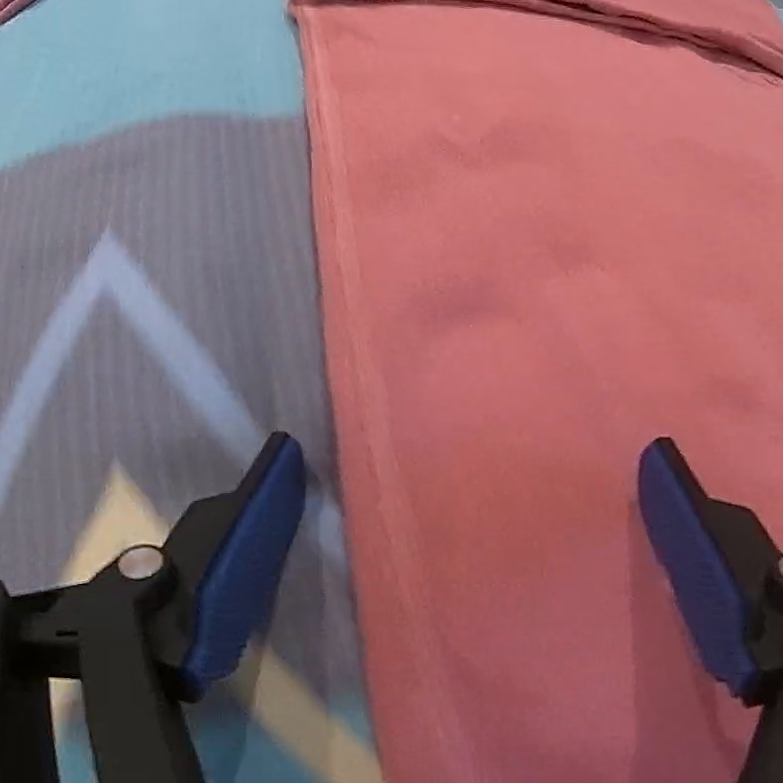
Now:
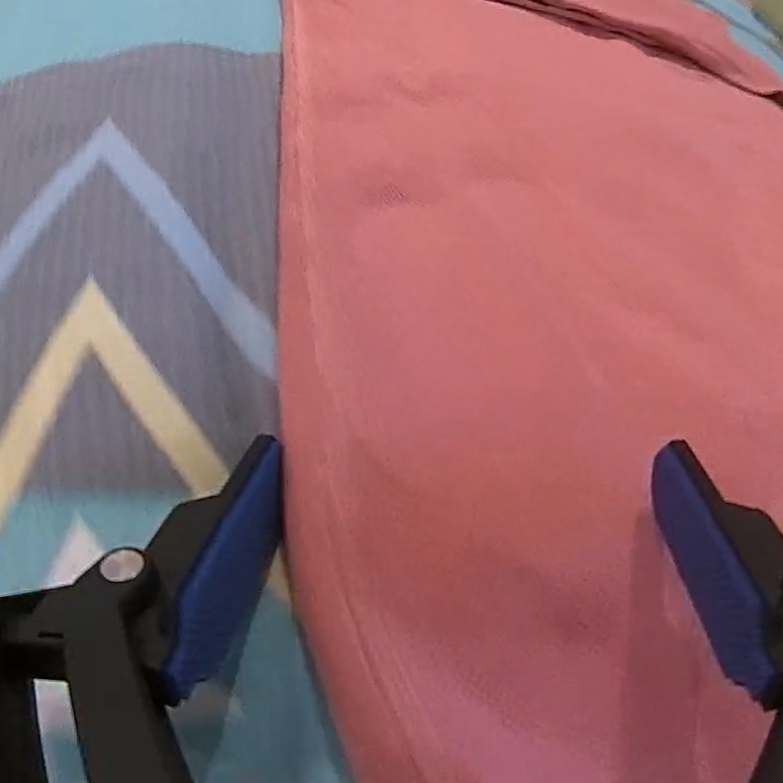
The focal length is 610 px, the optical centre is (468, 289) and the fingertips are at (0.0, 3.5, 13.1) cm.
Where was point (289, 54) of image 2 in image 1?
[312, 110]
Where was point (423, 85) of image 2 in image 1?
[466, 131]
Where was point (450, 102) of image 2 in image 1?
[499, 147]
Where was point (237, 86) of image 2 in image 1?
[254, 163]
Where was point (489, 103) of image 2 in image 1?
[542, 142]
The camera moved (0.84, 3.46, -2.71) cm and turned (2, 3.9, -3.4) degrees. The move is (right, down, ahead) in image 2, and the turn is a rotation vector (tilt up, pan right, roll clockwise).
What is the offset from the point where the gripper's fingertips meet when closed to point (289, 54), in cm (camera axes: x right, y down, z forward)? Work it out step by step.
Match in image 1: (312, 110)
Lens distortion: too large to triangulate
Depth by eye ~ 20.5 cm
Right of the camera ~ -6.6 cm
Down from the camera ~ -8.6 cm
From the fingertips = (right, down, depth) - fingertips = (-6.6, -8.6, 20.5) - (0.0, 3.5, 13.1) = (-6.6, -12.1, 7.4) cm
Between the fingers? no
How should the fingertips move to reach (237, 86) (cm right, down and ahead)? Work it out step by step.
Match in image 1: (254, 163)
Lens distortion: too large to triangulate
Depth by eye ~ 19.1 cm
Right of the camera ~ -8.0 cm
Down from the camera ~ -7.0 cm
From the fingertips = (right, down, depth) - fingertips = (-8.0, -7.0, 19.1) - (0.0, 3.5, 13.1) = (-8.0, -10.5, 6.0) cm
Between the fingers? no
